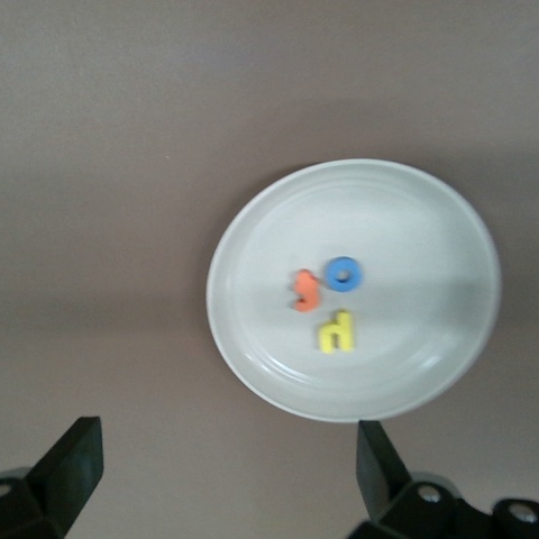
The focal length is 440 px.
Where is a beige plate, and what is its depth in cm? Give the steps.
Pixel: (439, 225)
Opposite edges: (206, 291), (500, 291)
Span in pixels = 500 - 206 = 294 px
Actual span ≈ 20.0 cm
Depth = focal length × actual span / span in pixels = 440 × 20.0 / 294 = 29.9 cm
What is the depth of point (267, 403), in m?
0.360
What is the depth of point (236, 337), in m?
0.322
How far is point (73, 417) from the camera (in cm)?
37.5
